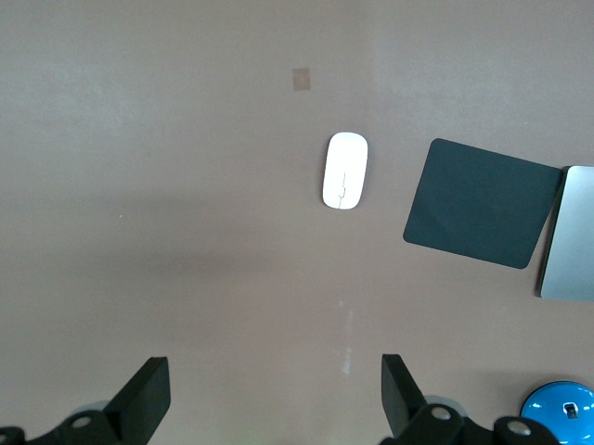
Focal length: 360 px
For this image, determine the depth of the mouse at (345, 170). 52.4 centimetres.
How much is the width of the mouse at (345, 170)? 6.0 centimetres.
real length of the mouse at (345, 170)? 11.1 centimetres.
